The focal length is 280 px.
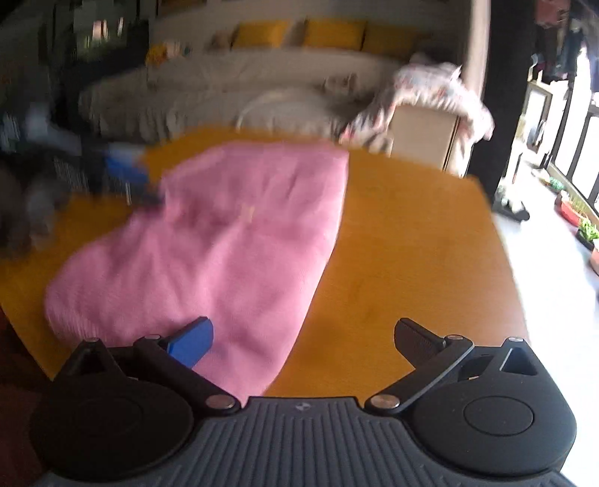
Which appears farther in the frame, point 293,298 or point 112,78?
point 112,78

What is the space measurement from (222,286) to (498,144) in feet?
4.918

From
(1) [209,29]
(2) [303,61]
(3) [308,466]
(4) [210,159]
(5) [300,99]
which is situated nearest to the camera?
(3) [308,466]

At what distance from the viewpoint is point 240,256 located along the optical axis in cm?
17.4

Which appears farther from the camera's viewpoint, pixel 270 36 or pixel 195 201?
pixel 270 36

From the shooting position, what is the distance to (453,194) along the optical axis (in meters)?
0.373

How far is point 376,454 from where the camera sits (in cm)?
4.3

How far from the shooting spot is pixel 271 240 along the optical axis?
19.9 centimetres

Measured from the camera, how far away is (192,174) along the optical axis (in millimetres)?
277

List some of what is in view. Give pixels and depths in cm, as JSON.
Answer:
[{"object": "long sofa", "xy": [232, 78], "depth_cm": 161.8}]

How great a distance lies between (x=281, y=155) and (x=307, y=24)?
1731 mm

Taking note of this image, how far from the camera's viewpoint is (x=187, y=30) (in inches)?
66.59

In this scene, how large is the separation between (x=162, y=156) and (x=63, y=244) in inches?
9.80

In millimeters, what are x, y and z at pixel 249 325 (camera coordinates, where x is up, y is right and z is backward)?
(-42, -32, -161)

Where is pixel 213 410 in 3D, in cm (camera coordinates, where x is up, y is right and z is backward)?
(-3.5, -2.0, -5.4)

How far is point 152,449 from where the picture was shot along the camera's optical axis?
4.0 centimetres

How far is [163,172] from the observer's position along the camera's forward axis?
14.80 inches

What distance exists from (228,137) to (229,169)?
0.273 metres
